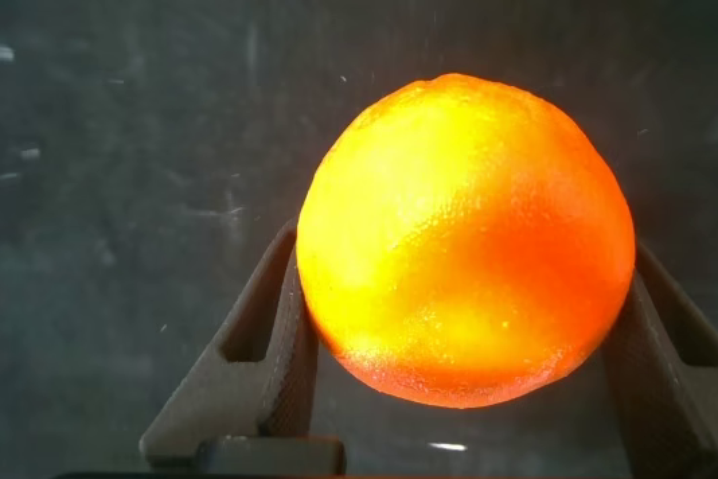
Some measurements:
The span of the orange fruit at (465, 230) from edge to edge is 6.9 cm.
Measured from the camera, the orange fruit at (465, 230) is 7.7 cm away.
